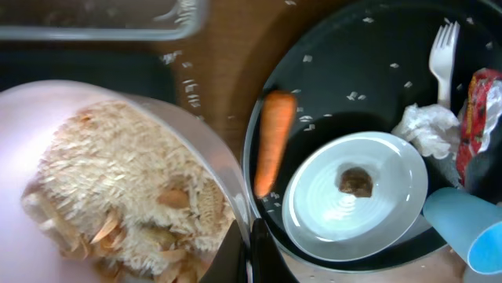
| the small white bowl - width (m) | 0.19 |
| nearest to cam (the carrot|the small white bowl) | carrot |
